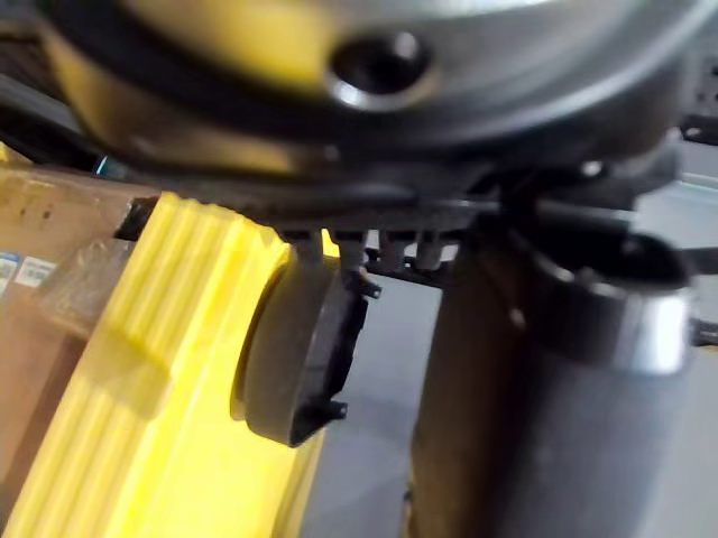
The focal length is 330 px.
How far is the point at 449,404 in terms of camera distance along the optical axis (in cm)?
6.4

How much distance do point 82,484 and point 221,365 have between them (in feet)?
0.219

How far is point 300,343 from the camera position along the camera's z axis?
19.1 cm

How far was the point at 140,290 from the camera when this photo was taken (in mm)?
141

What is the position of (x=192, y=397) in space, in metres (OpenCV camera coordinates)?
(-0.082, 0.050, 0.153)

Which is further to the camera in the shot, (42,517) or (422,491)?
(42,517)

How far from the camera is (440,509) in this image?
6.8cm

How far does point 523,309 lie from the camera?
4.9 centimetres

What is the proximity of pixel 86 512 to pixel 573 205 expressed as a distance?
18.4 centimetres

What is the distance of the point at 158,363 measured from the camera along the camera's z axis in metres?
0.135

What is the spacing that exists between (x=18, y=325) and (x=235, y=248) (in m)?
0.355

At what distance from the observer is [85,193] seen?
357 millimetres

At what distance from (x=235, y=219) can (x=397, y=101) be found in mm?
130

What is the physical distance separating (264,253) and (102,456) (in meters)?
0.111

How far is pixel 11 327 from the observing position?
0.342 meters

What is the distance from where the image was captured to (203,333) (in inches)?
5.92

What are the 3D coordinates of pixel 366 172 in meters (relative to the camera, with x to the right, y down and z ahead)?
(-0.001, -0.018, 0.051)

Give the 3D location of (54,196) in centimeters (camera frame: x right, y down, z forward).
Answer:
(-35.3, -10.1, 36.6)

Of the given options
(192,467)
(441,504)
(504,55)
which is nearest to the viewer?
(504,55)

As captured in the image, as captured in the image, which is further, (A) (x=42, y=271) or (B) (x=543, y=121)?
(A) (x=42, y=271)

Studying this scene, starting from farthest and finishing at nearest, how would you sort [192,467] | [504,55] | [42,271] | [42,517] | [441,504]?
[42,271] > [192,467] > [42,517] > [441,504] > [504,55]

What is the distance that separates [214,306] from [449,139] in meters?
0.139

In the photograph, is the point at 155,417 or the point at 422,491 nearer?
the point at 422,491
